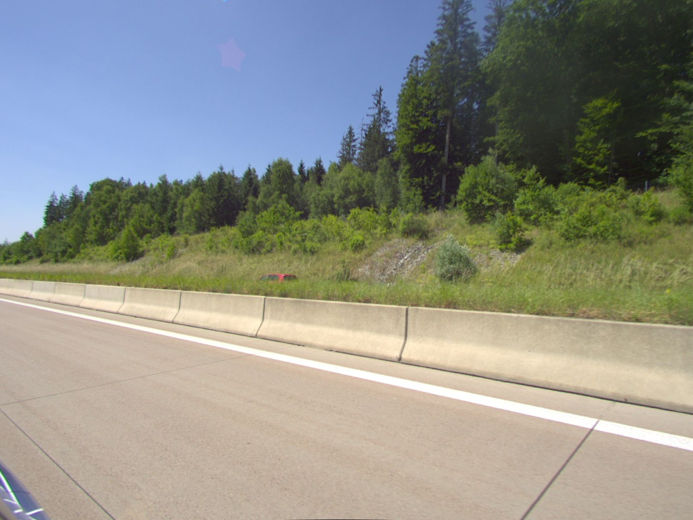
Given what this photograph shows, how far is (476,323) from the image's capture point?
591 cm

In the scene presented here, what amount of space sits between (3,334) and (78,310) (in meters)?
5.50

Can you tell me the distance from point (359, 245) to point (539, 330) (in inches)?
1541

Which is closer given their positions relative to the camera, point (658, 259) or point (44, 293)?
point (44, 293)

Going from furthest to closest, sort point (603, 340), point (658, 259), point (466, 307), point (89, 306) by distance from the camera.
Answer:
1. point (658, 259)
2. point (89, 306)
3. point (466, 307)
4. point (603, 340)

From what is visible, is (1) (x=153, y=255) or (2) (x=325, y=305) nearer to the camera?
(2) (x=325, y=305)

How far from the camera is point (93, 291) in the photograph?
49.8 ft

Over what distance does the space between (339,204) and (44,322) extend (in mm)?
51225

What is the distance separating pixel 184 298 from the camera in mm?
11042

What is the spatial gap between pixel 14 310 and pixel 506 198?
37386 mm

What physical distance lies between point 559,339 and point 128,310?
1199cm

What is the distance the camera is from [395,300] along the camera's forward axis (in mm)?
7196

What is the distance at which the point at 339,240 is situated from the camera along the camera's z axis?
4927cm

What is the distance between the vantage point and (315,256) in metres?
47.3

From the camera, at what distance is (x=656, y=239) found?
28.7 metres

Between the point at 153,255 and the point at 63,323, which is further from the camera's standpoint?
the point at 153,255

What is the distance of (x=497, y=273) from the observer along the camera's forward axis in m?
30.2

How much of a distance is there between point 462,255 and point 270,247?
2920 cm

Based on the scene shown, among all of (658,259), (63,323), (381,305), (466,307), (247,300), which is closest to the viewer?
(466,307)

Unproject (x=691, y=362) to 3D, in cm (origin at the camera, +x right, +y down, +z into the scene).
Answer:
(348, 101, 439)

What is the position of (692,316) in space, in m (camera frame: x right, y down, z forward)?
(3.68, 0.59, 4.64)

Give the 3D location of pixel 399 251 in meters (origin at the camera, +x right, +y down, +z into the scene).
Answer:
(5.11, -0.79, 41.70)

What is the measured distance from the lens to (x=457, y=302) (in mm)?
6546
